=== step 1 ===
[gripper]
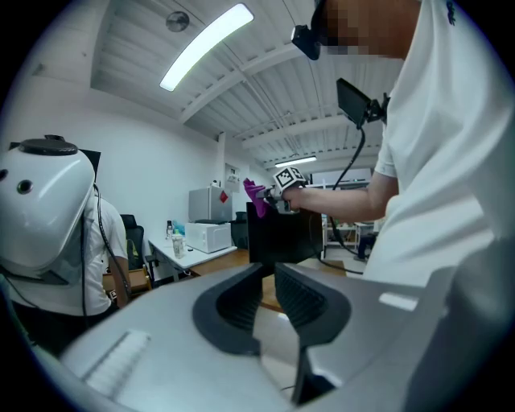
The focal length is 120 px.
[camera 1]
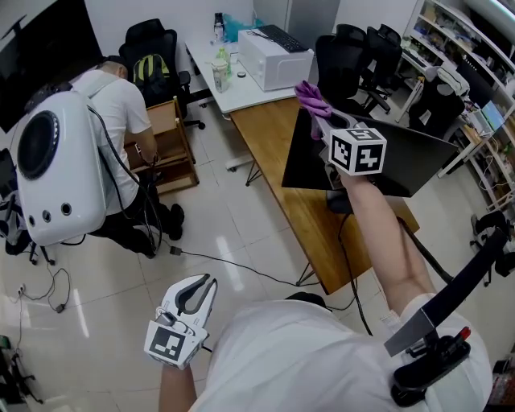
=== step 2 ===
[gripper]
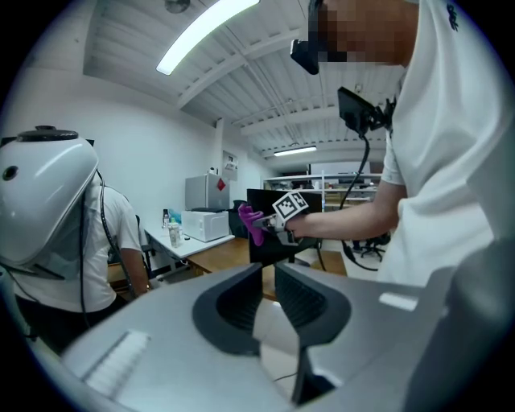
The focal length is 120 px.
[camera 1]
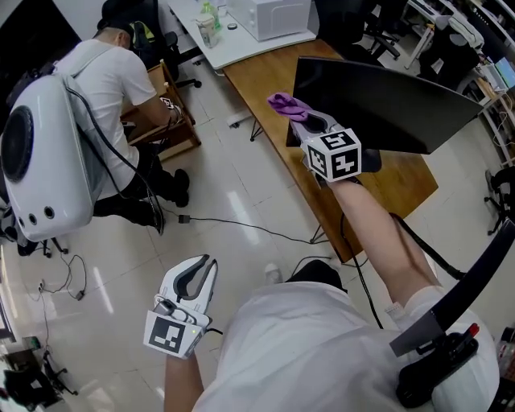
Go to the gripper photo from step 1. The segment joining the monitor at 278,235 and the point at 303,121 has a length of 2.37 m.
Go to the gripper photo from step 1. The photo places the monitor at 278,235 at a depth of 0.58 m.
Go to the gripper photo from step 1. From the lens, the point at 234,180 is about 2.51 m away.
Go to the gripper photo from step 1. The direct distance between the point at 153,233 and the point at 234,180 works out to 1.75 m.
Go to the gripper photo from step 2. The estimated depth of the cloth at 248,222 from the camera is 0.44 m.
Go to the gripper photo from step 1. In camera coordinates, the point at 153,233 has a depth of 1.30 m.
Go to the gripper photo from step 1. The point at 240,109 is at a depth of 1.70 m.
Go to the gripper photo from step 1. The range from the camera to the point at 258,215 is 0.52 m.
